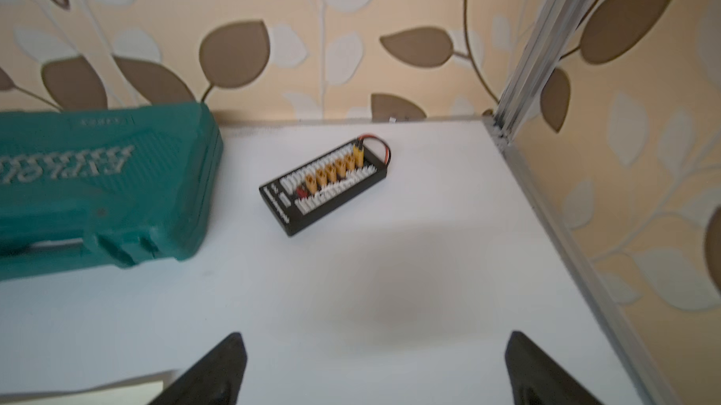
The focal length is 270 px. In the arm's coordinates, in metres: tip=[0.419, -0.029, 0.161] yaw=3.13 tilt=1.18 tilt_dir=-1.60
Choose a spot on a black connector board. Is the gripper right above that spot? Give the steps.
Black connector board: pixel (325, 191)
Spot straight below the gripper: (361, 402)
Gap right in the picture ~ -0.048 m
Gap up in the picture ~ 0.179 m
Picture right, in the arm's axes = (cos(yaw), sin(yaw)) = (cos(3.13), sin(3.13)) = (-1.000, 0.012)
Picture up, in the arm's axes = (-sin(yaw), cos(yaw)) = (-0.012, -1.000)
Move = gap right * picture right + gap up * picture up = -0.048 * (-1.000, 0.012) + 0.179 * (-0.012, -1.000) = (0.046, -0.180) m
New position = tip + move = (0.419, -0.029) + (0.046, -0.180) = (0.465, -0.209) m
Distance to move = sqrt(0.046**2 + (-0.180)**2) = 0.186 m
Lined up (within 0.02 m)? 0.186 >= 0.02, so no
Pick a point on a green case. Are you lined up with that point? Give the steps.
Green case: pixel (90, 188)
Spot straight below the gripper: (361, 402)
Gap right in the picture ~ -0.250 m
Gap up in the picture ~ 0.136 m
Picture right, in the arm's axes = (cos(yaw), sin(yaw)) = (cos(3.13), sin(3.13)) = (-1.000, 0.012)
Picture up, in the arm's axes = (-sin(yaw), cos(yaw)) = (-0.012, -1.000)
Move = gap right * picture right + gap up * picture up = -0.250 * (-1.000, 0.012) + 0.136 * (-0.012, -1.000) = (0.248, -0.139) m
New position = tip + move = (0.419, -0.029) + (0.248, -0.139) = (0.667, -0.168) m
Distance to move = sqrt(0.248**2 + (-0.139)**2) = 0.284 m
Lined up (within 0.02 m)? 0.284 >= 0.02, so no
